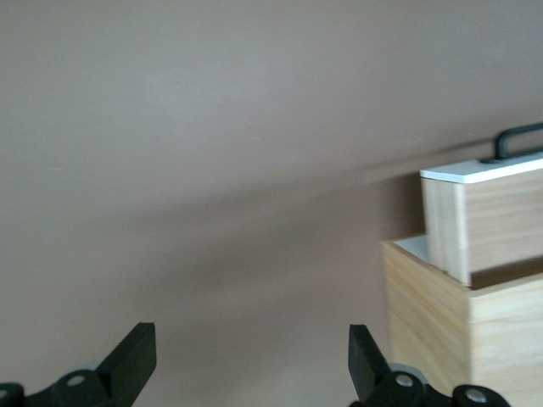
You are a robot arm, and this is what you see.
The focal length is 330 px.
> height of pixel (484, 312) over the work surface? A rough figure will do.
0.21 metres
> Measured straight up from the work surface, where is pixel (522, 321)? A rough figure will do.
0.21 metres
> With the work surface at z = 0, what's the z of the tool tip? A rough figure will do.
0.34 metres
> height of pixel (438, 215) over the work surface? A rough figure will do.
0.13 metres
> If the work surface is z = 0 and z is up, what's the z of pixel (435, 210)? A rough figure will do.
0.12 metres
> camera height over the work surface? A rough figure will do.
0.49 metres
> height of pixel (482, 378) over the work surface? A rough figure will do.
0.21 metres
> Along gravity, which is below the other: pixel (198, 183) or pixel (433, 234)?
Pixel (198, 183)
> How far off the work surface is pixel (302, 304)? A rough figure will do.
0.00 metres
